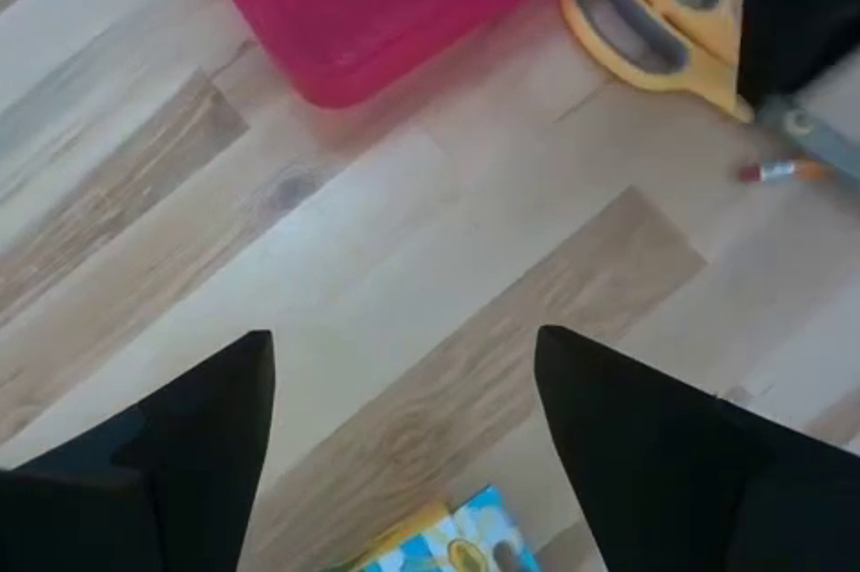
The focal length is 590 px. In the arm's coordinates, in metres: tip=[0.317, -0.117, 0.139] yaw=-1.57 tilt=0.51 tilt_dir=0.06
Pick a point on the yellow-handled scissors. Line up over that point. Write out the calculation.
Yellow-handled scissors: pixel (687, 28)
Spot straight below the gripper: (384, 351)
Offset right in the picture ≈ 0.139 m
Offset up in the picture ≈ 0.144 m
Picture right, in the arm's axes = (cos(yaw), sin(yaw)) = (cos(-1.57), sin(-1.57)) = (0.001, -1.000)
Picture up, in the arm's axes = (-sin(yaw), cos(yaw)) = (1.000, 0.001)
Move = offset right × picture right + offset up × picture up = 0.139 × (0.001, -1.000) + 0.144 × (1.000, 0.001) = (0.144, -0.139) m
Target = tip + move = (0.317, -0.117) + (0.144, -0.139) = (0.461, -0.256) m
Distance to move = √(0.144² + (-0.139)²) = 0.200 m
Lined up already (within 0.02 m)? 0.200 ≥ 0.02, so no
